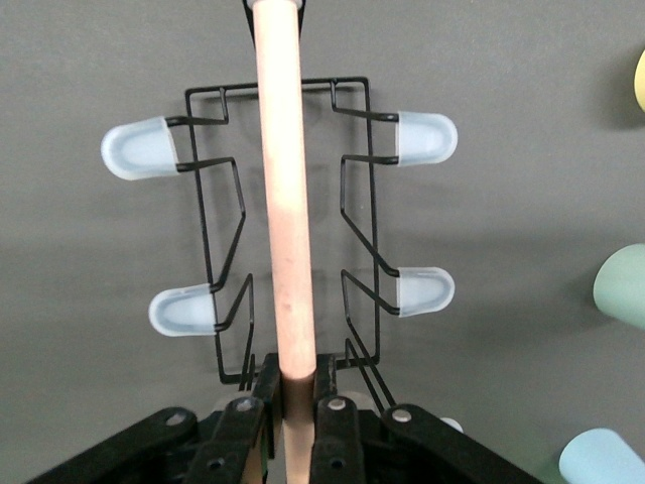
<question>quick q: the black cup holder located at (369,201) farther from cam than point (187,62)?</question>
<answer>yes</answer>
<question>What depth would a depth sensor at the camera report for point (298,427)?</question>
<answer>Approximately 15 cm.</answer>
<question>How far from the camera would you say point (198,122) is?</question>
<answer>28 cm or so.</answer>
